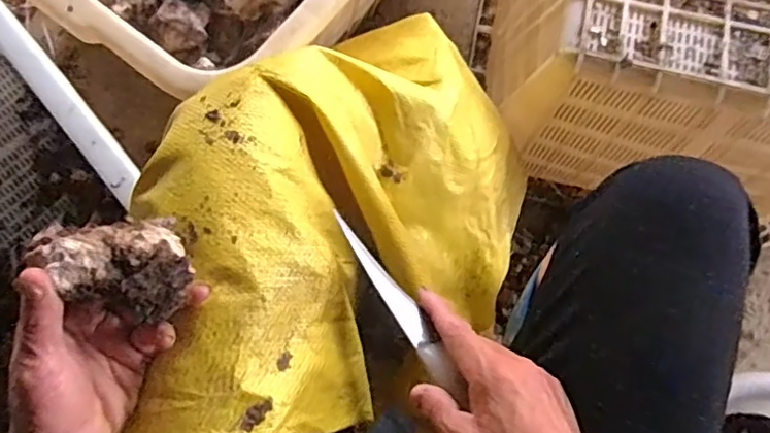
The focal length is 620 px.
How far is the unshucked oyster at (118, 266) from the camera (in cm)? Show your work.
Opposite edges: (24, 268), (192, 268)
Real size ≈ 9.8 cm
Apparent size = 192 - 24 = 168 px
Distance = focal length * real size / apparent size = 620 * 9.8 / 168 = 36.2 cm
